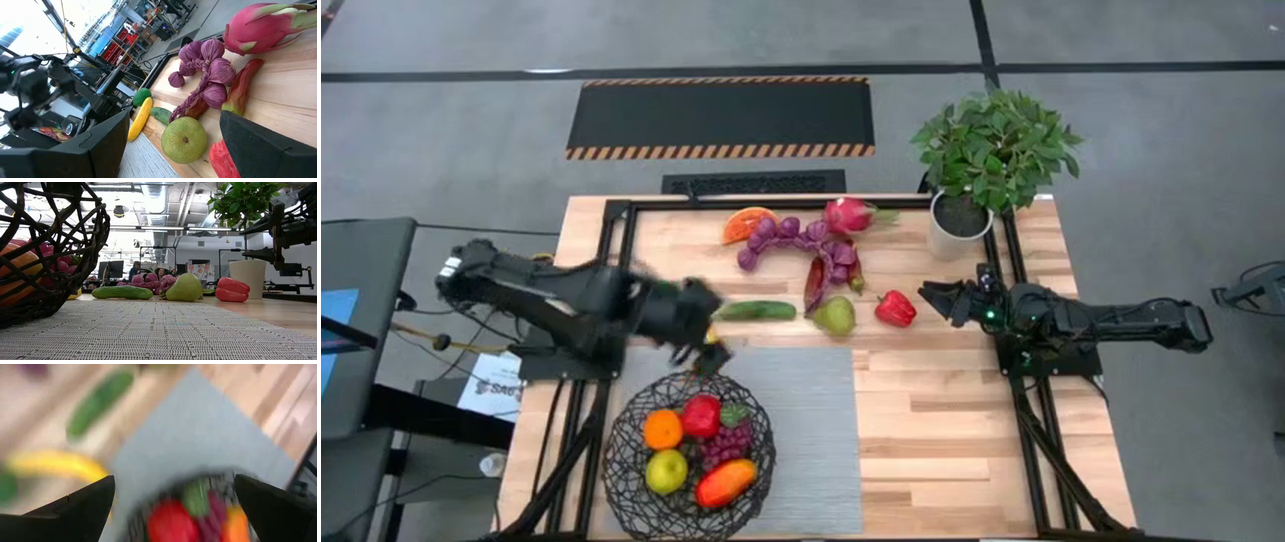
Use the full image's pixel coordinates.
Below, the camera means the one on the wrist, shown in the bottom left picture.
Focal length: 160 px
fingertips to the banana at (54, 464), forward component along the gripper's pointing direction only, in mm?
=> 141
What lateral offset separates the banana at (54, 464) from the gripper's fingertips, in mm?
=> 182 left
